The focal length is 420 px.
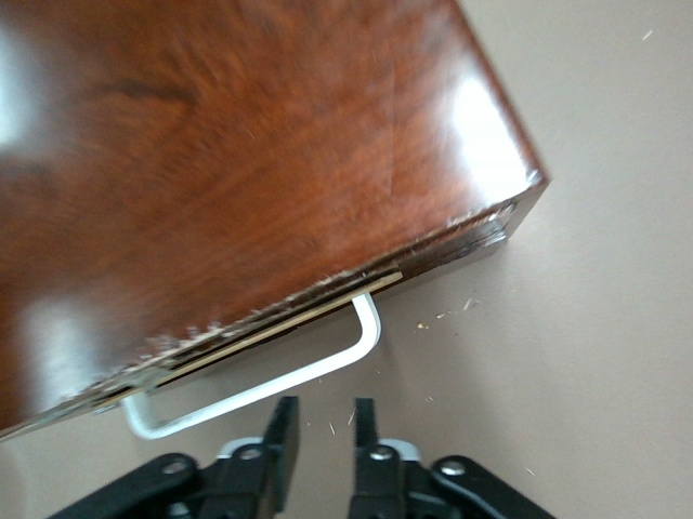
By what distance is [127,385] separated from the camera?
21.9 centimetres

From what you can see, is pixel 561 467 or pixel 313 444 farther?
pixel 313 444

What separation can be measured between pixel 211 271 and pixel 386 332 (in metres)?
0.217

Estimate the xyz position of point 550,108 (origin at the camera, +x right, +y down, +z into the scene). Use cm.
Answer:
(16.4, -12.7, 34.0)

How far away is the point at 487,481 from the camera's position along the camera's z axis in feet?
0.337

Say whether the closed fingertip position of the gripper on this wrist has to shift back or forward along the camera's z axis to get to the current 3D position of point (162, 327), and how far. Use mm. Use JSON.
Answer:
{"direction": "forward", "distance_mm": 24}

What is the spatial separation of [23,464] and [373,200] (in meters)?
0.562

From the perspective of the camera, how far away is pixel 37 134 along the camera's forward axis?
213 mm

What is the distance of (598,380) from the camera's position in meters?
0.323

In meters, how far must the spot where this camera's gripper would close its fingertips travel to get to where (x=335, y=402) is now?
0.225

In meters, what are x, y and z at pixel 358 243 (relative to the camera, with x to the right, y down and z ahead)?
(0.004, -0.008, 0.163)

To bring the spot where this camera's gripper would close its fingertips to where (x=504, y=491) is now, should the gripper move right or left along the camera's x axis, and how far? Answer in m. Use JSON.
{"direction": "right", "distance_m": 0.047}

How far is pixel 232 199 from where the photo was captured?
0.180 metres

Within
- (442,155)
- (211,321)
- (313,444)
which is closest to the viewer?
(442,155)

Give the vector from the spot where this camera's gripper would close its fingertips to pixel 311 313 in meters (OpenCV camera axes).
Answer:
(-0.008, -0.039, 0.037)

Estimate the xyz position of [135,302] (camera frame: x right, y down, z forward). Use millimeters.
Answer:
(-99, 18, 192)

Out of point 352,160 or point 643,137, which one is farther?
point 643,137

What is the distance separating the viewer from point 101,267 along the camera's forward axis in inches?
7.83

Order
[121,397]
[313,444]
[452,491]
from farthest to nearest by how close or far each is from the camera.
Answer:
[313,444] → [121,397] → [452,491]

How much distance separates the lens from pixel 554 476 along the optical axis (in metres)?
0.328

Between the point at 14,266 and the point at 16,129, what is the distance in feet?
0.236

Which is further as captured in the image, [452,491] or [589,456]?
[589,456]

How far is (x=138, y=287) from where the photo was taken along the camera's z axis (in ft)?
0.632

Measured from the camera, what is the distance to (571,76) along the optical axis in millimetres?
336

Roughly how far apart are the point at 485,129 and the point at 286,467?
0.462 ft

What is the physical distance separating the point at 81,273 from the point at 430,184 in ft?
0.558
